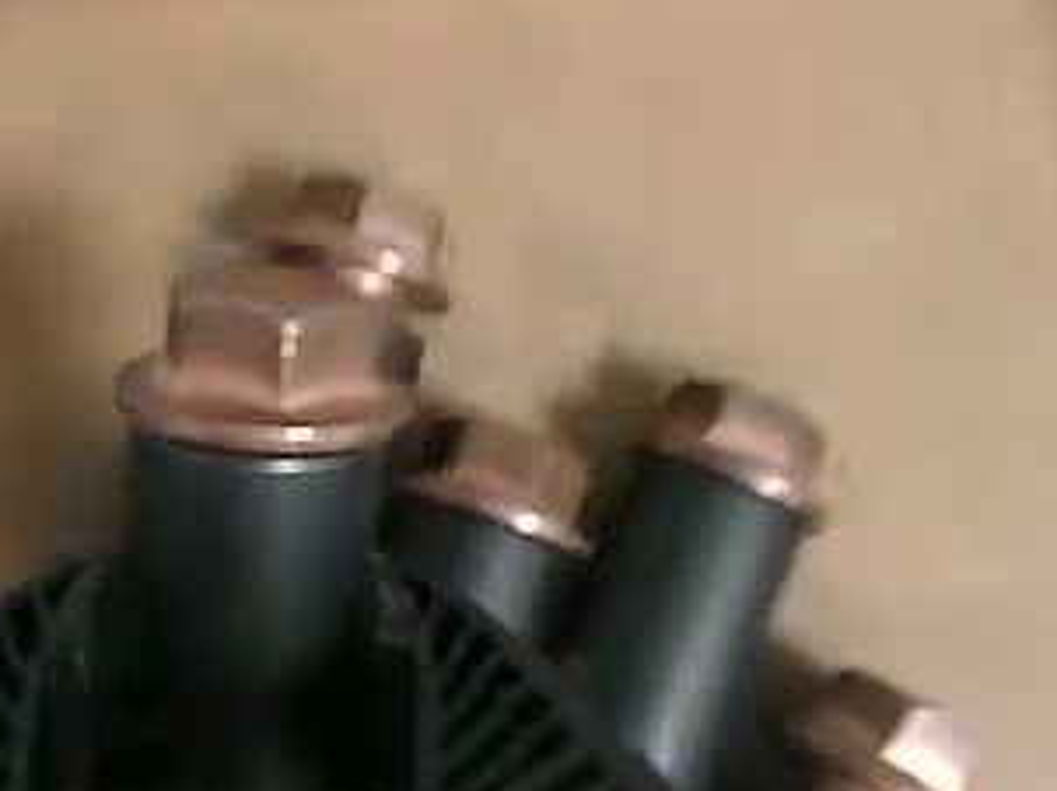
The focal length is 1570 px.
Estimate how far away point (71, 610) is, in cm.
11.7
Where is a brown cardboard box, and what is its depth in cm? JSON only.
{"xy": [897, 47], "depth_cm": 18.4}
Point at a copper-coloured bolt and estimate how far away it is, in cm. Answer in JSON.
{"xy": [890, 757], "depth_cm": 14.3}
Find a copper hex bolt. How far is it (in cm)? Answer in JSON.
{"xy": [362, 229], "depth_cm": 15.9}
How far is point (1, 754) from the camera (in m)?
0.10
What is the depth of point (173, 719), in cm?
11.9
